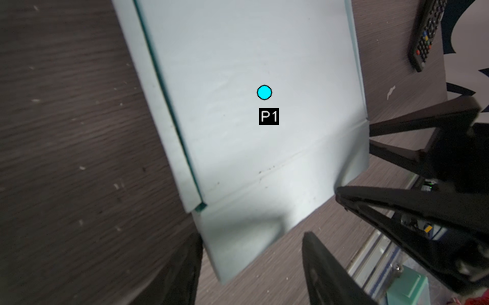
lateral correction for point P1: 0.8 cm right.
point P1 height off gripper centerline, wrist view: 7.1 cm up.
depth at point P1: 9.0 cm.
